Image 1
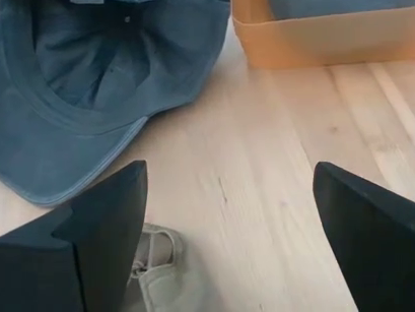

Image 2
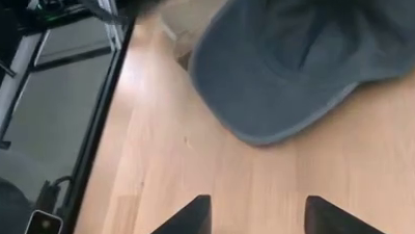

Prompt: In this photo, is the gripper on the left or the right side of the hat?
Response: Left

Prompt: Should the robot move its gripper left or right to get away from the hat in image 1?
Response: Right

